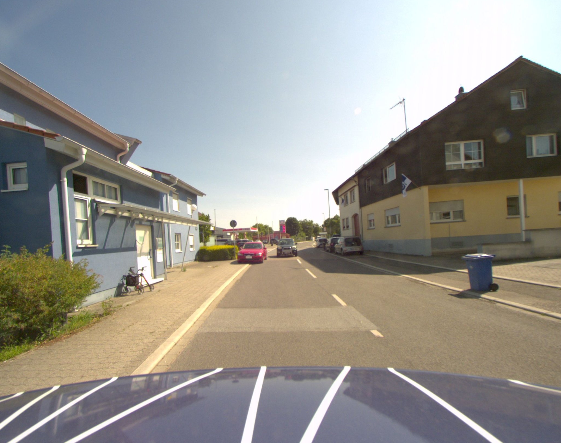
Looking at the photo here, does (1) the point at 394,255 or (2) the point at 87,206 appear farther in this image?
(1) the point at 394,255

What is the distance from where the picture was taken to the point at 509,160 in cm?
1522

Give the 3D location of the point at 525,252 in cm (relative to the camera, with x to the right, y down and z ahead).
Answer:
(1035, 137, 1122)

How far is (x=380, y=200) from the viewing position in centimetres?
2064

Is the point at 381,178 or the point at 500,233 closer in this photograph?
the point at 500,233

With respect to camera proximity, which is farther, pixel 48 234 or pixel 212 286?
pixel 212 286

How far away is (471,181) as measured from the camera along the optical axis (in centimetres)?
1511

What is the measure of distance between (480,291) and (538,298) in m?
1.08

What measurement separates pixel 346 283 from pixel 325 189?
95.2 ft

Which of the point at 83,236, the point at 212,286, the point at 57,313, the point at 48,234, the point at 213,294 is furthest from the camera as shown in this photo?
the point at 212,286

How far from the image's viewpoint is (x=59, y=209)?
17.5 feet

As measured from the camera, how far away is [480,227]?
16256 millimetres

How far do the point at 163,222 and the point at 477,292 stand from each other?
10859 mm

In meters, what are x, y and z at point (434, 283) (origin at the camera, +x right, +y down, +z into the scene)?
(5.10, 2.10, 8.52)

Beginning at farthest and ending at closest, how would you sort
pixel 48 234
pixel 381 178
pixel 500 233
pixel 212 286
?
pixel 381 178, pixel 500 233, pixel 212 286, pixel 48 234

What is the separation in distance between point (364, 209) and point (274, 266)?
497 inches

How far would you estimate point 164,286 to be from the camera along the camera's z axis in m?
9.18

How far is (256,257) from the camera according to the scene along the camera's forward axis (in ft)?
51.9

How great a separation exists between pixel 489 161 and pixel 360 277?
11.3m

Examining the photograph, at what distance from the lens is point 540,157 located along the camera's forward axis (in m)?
15.5

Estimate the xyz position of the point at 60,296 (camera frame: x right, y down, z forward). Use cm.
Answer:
(-362, 122, 373)

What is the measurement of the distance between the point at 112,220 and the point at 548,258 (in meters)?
16.9

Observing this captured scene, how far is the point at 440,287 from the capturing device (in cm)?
785
